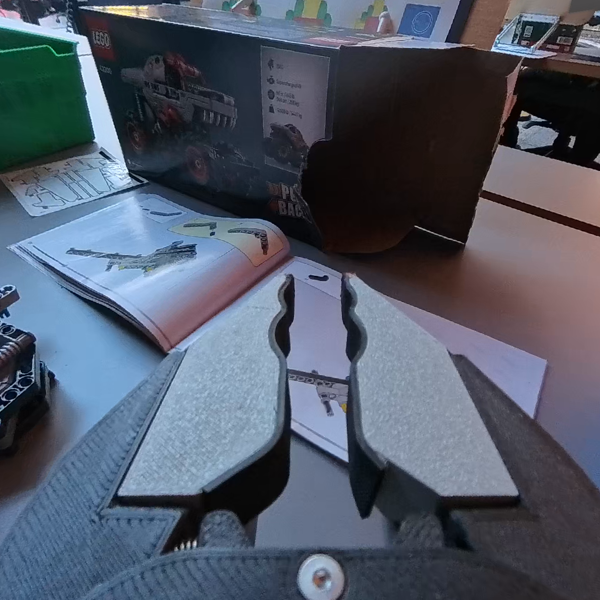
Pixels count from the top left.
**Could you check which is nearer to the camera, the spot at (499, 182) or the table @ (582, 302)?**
the table @ (582, 302)

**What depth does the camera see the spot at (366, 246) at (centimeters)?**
approx. 31.5 centimeters

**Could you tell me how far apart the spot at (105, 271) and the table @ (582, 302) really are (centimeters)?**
approx. 34.5 centimeters

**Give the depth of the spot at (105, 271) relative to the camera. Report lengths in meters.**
approx. 0.280 meters

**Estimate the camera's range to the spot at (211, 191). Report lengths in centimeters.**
approx. 37.0 centimeters

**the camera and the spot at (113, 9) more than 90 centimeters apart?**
no

